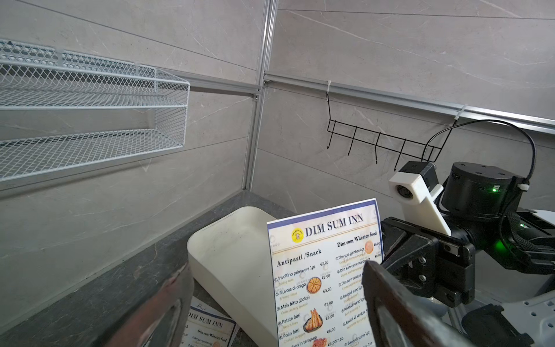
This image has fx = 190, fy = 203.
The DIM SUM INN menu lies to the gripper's right.
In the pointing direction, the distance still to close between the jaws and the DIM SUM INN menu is 7.9 cm.
